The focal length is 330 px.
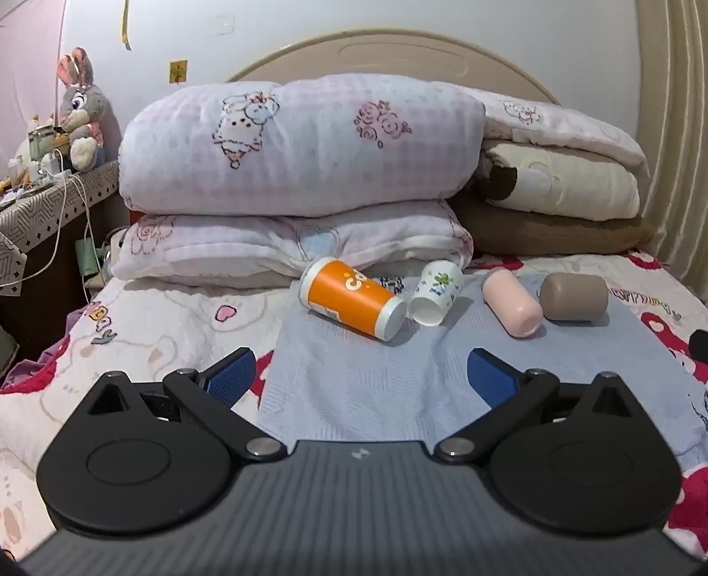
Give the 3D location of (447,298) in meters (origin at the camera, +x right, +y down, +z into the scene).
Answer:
(0.122, 0.033, 0.435)

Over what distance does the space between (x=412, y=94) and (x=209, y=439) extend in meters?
0.531

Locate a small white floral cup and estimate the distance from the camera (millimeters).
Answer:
[436,293], 432 millimeters

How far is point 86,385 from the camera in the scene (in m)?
0.311

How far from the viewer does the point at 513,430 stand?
0.066m

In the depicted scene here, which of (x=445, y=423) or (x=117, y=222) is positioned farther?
(x=117, y=222)

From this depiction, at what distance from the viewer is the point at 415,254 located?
0.538 meters

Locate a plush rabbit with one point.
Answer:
(82,111)

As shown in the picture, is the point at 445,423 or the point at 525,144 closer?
the point at 445,423

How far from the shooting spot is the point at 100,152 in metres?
0.876

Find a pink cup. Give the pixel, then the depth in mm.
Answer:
[511, 304], 420 mm

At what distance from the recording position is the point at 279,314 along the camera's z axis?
497 mm

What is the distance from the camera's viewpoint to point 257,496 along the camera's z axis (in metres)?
0.047

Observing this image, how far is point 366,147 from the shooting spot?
1.486 ft

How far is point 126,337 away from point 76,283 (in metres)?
0.835

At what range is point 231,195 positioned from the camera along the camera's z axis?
461mm

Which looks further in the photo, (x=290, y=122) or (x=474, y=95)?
(x=474, y=95)

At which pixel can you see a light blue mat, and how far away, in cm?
[367, 381], 36.4 cm

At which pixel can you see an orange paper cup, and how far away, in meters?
(350, 299), 0.420 meters

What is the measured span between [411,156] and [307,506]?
1.576ft

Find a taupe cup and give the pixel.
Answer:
(573, 296)

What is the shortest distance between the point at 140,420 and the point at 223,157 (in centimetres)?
44.6

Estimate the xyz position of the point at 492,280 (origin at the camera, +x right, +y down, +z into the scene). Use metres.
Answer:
(0.204, 0.010, 0.470)
